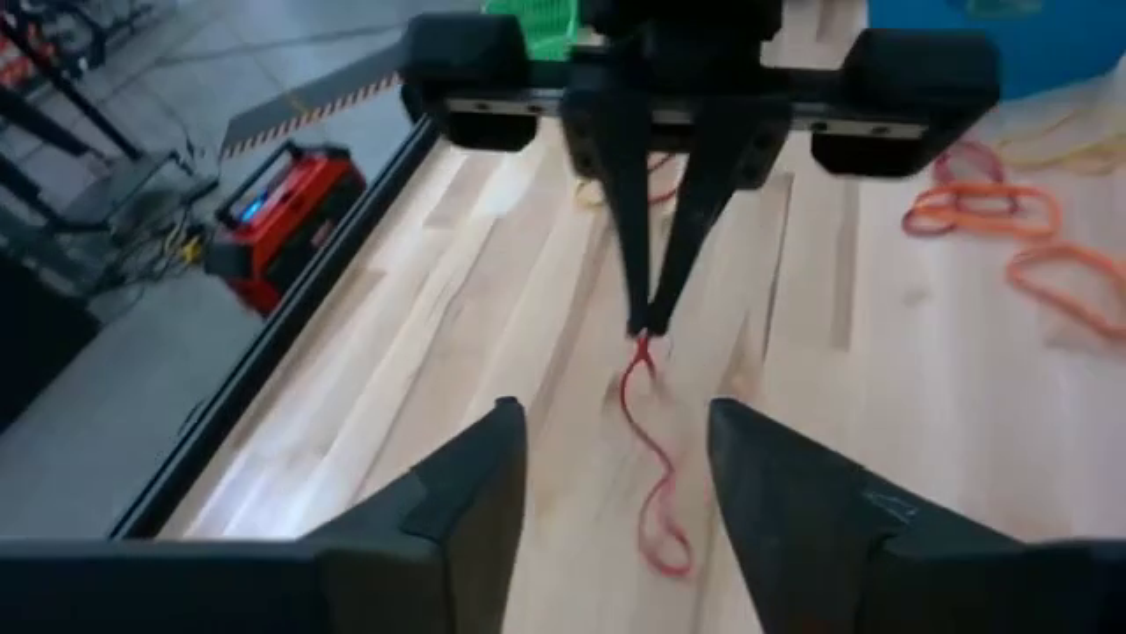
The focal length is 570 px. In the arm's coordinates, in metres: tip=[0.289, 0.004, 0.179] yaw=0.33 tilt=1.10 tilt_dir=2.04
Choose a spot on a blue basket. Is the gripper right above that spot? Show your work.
Blue basket: at (1058, 36)
Where the gripper would land: below the image
Error right in the image ≈ 0.277 m
Error up in the image ≈ 0.317 m
Image right, in the arm's axes = (cos(yaw), sin(yaw)) = (cos(0.33), sin(0.33)) = (0.946, 0.324)
Image up, in the arm's axes = (-sin(yaw), cos(yaw)) = (-0.324, 0.946)
Move = error right × image right + error up × image up = 0.277 × (0.946, 0.324) + 0.317 × (-0.324, 0.946) = (0.159, 0.390) m
New position = tip + move = (0.289, 0.004) + (0.159, 0.390) = (0.448, 0.394) m
Length of the move = √(0.159² + 0.390²) = 0.421 m
Lined up (within 0.02 m)? 0.421 ≥ 0.02, so no
